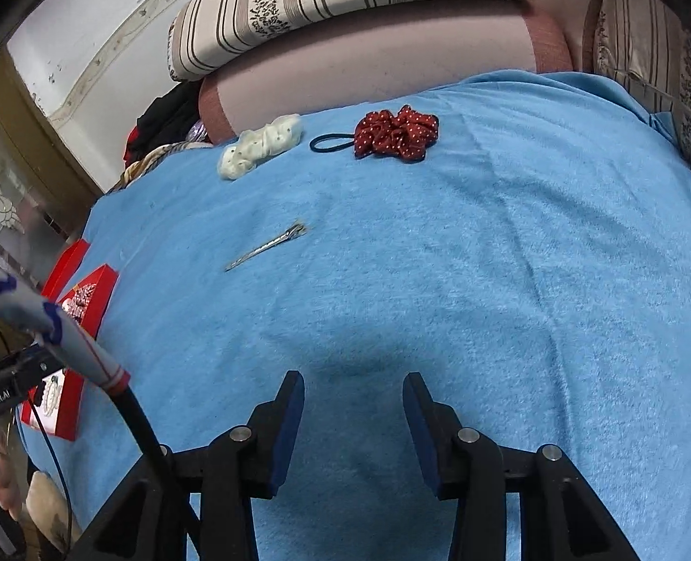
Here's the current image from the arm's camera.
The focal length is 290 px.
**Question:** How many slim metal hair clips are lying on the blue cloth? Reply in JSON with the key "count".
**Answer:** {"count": 1}

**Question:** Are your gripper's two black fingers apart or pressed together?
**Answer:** Apart

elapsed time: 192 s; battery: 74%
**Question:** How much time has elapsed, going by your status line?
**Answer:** 192 s

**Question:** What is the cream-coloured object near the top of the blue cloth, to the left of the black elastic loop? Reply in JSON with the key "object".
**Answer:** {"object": "scrunchie"}

**Question:** Depth reading at the cream scrunchie at (260, 145) in centimetres? No need to be exact. Digits only.
**Answer:** 34

**Question:** depth of point (230, 82)
Give it in centimetres. No need to be exact. Digits only.
**Answer:** 46

